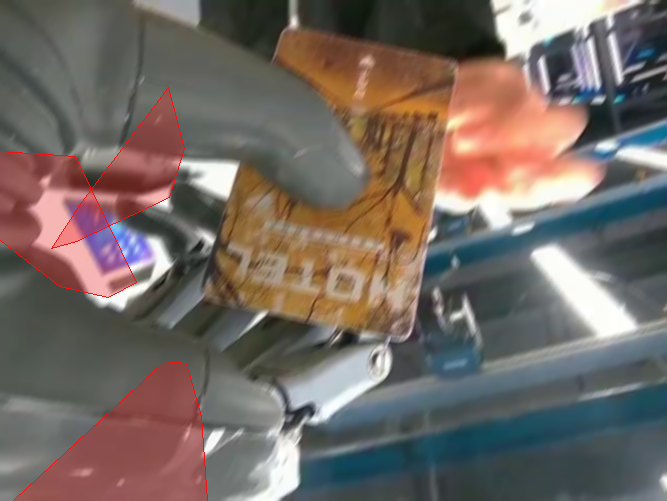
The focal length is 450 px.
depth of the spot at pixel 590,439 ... 6.6 feet.
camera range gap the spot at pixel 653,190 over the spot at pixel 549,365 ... 4.3 feet.
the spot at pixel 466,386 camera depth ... 7.5 feet.
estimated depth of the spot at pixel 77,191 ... 4.0 feet.
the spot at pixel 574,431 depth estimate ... 6.6 feet.
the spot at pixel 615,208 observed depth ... 11.8 feet.
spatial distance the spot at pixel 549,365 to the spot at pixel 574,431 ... 1.0 feet.
